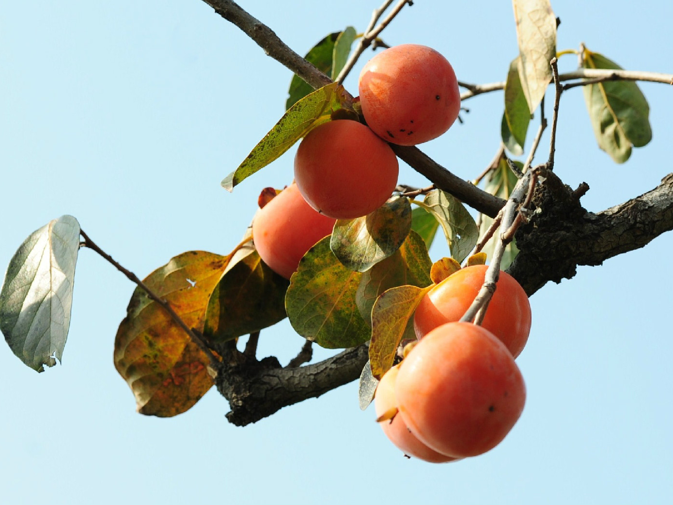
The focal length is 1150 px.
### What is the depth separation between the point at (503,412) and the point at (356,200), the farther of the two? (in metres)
Depth-wise, the point at (356,200) exceeds the point at (503,412) by 0.138m.

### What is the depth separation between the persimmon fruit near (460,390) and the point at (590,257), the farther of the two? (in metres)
Depth-wise, the point at (590,257) exceeds the persimmon fruit near (460,390) by 0.238m.

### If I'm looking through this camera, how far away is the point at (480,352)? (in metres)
In camera coordinates, the point at (480,352) has a depth of 0.598m.

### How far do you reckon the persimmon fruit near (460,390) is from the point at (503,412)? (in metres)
The direct distance between the persimmon fruit near (460,390) and the point at (503,412) works out to 0.026m.

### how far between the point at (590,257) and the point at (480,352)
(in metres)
The point at (590,257) and the point at (480,352) sit about 0.264m from each other.

